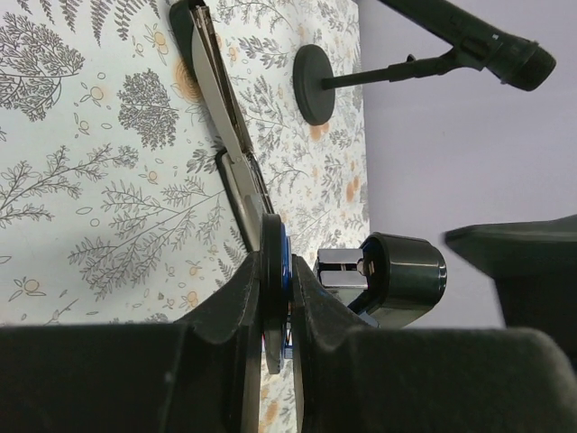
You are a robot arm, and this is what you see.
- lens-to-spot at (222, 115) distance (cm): 33.0
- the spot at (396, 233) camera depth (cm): 82.7
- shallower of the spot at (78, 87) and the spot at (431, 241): spot at (78, 87)
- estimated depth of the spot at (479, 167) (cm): 70.9
